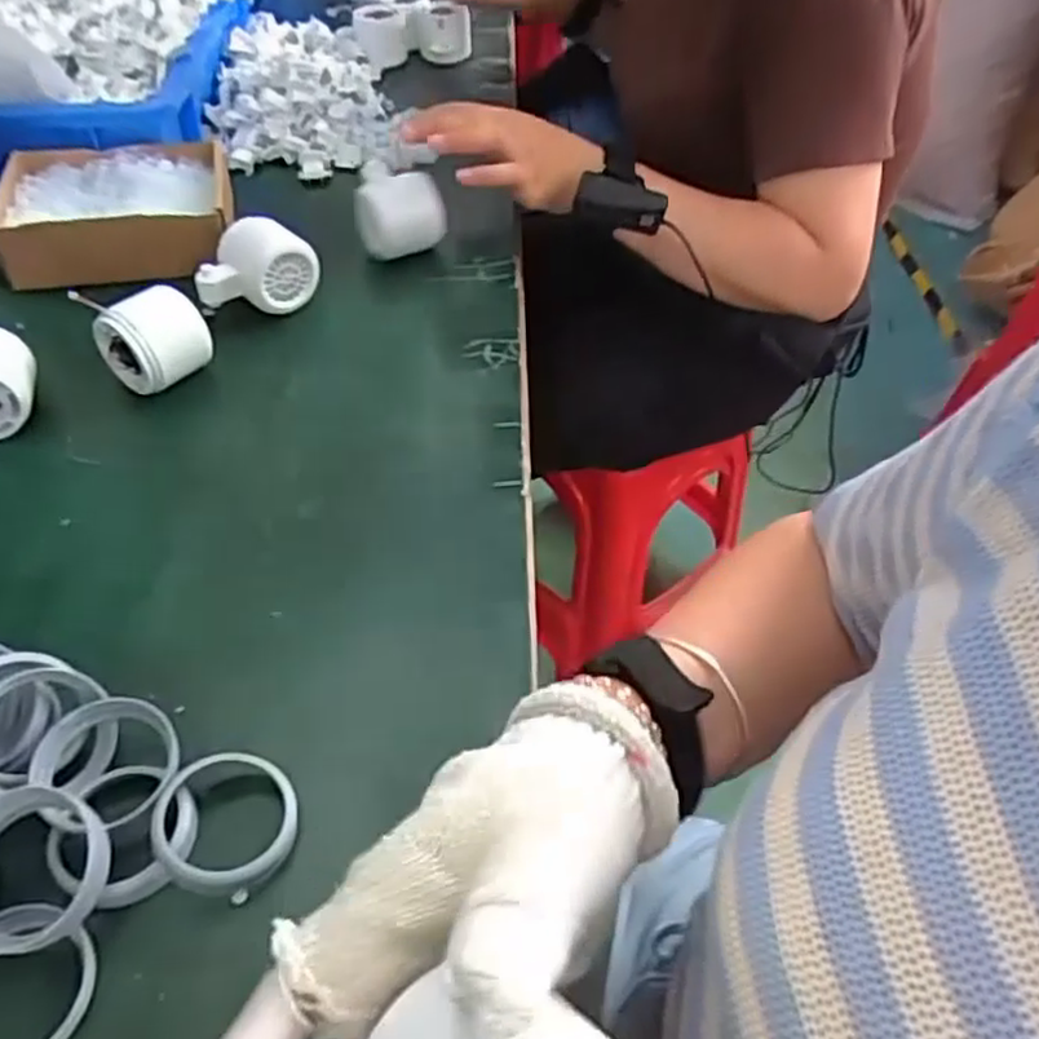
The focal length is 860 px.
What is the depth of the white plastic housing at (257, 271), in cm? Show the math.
Opposite edges: (194, 274), (320, 274)
Real size ~ 9.2 cm
Size in the image = 320 - 194 = 126 px
Distance from the camera = focal length * real size / size in the image = 860 * 9.2 / 126 = 62.8 cm
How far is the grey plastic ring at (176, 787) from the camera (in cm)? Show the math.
Opposite edges: (150, 823), (299, 823)
Real size ~ 6.3 cm
Size in the image = 299 - 150 = 149 px
Distance from the camera = focal length * real size / size in the image = 860 * 6.3 / 149 = 36.4 cm
